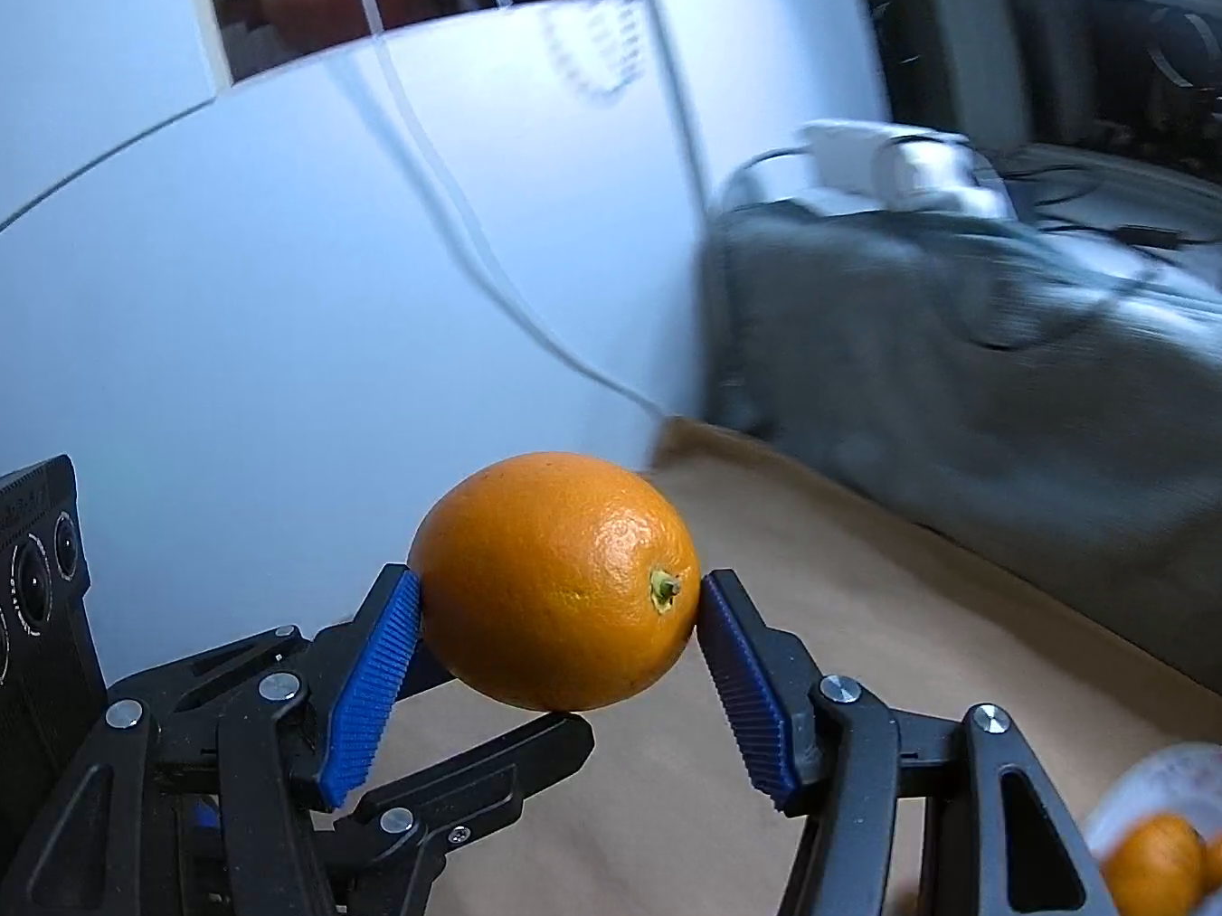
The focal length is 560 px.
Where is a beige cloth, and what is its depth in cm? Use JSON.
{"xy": [641, 908], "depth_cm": 19.6}
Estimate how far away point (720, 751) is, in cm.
26.6
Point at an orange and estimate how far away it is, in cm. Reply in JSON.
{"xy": [556, 569], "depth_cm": 10.1}
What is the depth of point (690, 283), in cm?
45.6
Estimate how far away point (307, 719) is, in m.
0.07
